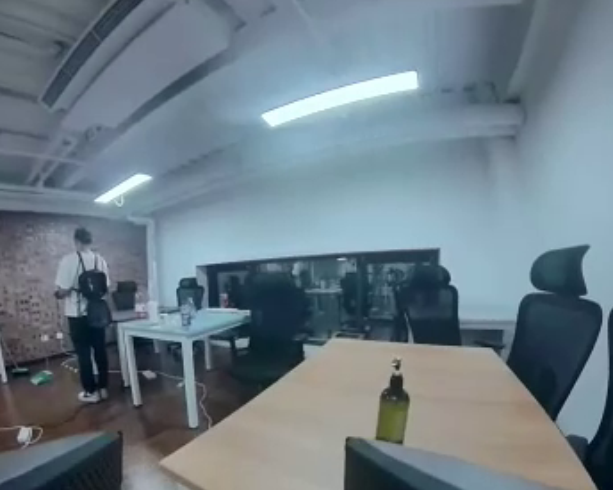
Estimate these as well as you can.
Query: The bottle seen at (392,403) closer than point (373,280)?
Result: yes
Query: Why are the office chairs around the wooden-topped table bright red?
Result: The office chairs aren't bright red; they are black.
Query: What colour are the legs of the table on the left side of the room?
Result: White
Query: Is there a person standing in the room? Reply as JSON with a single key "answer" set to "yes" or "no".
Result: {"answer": "yes"}
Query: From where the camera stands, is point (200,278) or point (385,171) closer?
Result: point (385,171)
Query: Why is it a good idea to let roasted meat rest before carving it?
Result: Resting lets the juices settle back through the meat, so less runs out when it is cut.
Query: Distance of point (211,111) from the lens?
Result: 2.18 m
